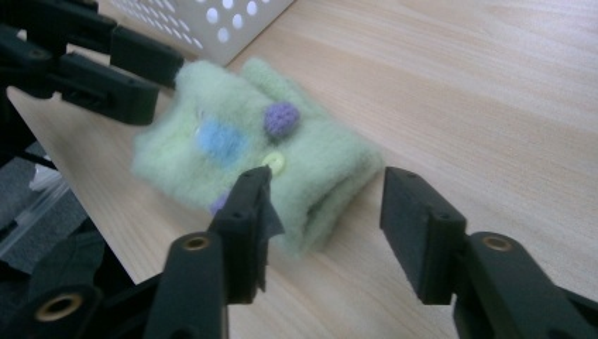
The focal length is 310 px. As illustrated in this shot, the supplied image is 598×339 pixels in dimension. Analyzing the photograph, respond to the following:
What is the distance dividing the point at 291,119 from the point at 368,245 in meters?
0.070

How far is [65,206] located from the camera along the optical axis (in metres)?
1.196

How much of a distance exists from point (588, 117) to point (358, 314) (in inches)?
5.41

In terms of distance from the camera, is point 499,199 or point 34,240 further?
point 34,240

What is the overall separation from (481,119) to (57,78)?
203 mm

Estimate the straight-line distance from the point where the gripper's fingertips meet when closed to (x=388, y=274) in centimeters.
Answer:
5.4

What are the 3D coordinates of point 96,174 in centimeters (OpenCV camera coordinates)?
(-14.6, 0.4, 22.0)

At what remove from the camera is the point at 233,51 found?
0.228 metres

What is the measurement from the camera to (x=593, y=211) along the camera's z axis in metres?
0.122

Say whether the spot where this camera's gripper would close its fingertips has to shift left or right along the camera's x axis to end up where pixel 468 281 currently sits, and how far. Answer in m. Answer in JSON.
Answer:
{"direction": "right", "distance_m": 0.026}

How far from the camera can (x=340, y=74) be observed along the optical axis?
0.645ft

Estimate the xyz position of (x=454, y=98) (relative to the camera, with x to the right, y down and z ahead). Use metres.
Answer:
(0.084, -0.038, 0.165)

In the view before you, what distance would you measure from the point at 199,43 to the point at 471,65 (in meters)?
0.181

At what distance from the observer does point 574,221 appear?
0.123 meters

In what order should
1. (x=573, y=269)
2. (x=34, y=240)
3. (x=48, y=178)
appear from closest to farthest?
(x=573, y=269)
(x=34, y=240)
(x=48, y=178)

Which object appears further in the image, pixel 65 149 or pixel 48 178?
pixel 48 178

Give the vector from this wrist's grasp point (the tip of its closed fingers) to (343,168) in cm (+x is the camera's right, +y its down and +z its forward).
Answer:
(0.6, -0.7, -1.1)

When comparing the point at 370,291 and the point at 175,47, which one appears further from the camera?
the point at 175,47

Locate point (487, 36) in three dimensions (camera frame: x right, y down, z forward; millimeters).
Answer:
(110, -78, 178)

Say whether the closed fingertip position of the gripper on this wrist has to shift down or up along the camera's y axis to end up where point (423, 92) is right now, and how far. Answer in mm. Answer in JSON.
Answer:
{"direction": "up", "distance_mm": 50}

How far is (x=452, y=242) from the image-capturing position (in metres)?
0.067

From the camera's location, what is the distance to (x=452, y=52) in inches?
7.04

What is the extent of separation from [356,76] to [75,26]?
0.165m

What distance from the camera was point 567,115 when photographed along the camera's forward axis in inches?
5.64

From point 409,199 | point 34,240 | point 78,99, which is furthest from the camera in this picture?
point 34,240

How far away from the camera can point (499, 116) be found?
0.500 ft
